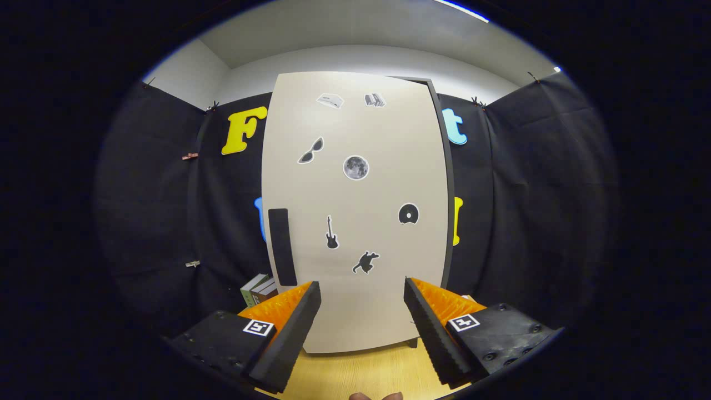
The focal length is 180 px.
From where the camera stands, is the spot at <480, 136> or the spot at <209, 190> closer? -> spot at <209, 190>
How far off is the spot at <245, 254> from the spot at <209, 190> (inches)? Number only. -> 17.1
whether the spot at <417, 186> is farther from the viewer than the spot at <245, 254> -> No.
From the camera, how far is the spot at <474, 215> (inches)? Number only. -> 35.0
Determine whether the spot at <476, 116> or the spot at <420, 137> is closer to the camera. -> spot at <420, 137>
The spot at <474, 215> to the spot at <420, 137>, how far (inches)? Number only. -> 32.2
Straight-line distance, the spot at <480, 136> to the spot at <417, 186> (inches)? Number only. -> 36.3
